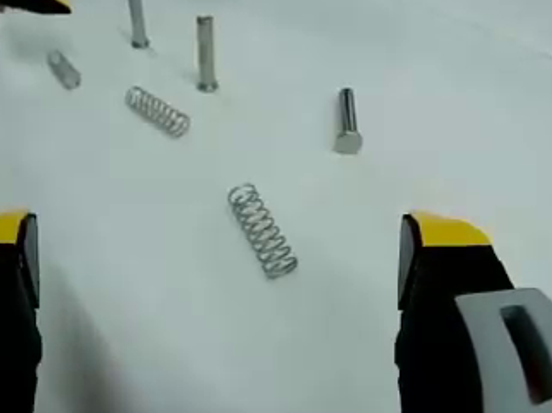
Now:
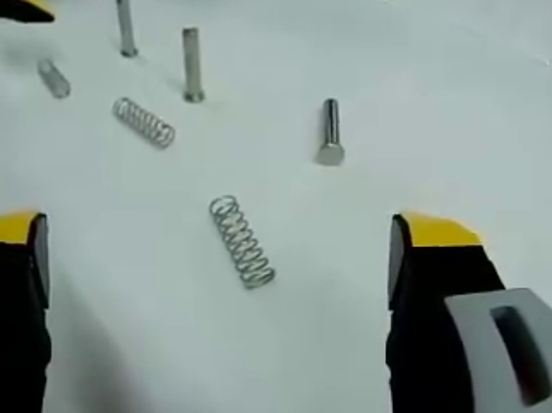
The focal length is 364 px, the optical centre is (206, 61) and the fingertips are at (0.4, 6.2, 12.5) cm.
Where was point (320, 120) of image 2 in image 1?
[336, 109]
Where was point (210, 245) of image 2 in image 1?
[226, 235]
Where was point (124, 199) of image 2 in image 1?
[137, 189]
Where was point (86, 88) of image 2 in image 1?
[97, 78]
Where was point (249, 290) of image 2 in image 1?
[270, 280]
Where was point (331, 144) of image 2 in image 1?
[349, 133]
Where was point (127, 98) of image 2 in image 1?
[140, 87]
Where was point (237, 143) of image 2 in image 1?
[252, 132]
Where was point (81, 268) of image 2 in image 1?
[81, 262]
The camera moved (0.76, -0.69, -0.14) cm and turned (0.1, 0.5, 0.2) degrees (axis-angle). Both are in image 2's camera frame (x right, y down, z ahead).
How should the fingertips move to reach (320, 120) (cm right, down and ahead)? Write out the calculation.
Same point in image 1: (336, 109)
Lens distortion: too large to triangulate
Depth by eye ≈ 25.3 cm
Right of the camera ≈ 8.3 cm
Down from the camera ≈ 4.3 cm
From the fingertips = (right, down, depth) - fingertips = (8.3, 4.3, 25.3) - (0.4, 6.2, 12.5) = (7.9, -1.9, 12.8) cm
Between the fingers? no
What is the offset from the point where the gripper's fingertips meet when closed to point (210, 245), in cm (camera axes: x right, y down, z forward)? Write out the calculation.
Same point in image 1: (226, 235)
Lens distortion: too large to triangulate
Depth by eye ≈ 16.8 cm
Right of the camera ≈ 0.2 cm
Down from the camera ≈ 9.4 cm
From the fingertips = (right, down, depth) - fingertips = (0.2, 9.4, 16.8) - (0.4, 6.2, 12.5) = (-0.2, 3.2, 4.3) cm
Between the fingers? no
